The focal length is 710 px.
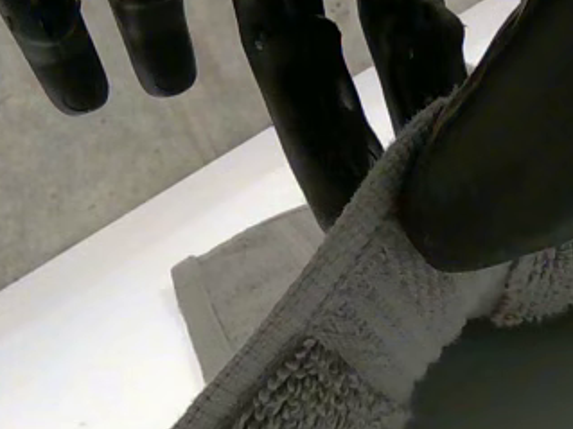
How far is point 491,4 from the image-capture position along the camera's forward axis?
33.59 inches

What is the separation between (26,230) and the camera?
0.704 m

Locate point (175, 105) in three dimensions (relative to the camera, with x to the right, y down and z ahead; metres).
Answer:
(-0.110, -0.109, 0.752)

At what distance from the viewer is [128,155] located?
2.420 feet

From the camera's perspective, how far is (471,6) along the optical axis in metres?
0.896

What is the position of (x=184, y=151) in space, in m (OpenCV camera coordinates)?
(-0.103, -0.063, 0.761)

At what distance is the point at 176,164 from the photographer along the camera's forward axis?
759mm

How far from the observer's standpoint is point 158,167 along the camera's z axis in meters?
0.752

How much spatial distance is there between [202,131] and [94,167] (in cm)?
11.5

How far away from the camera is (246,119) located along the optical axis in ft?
2.585

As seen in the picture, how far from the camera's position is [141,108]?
738 mm
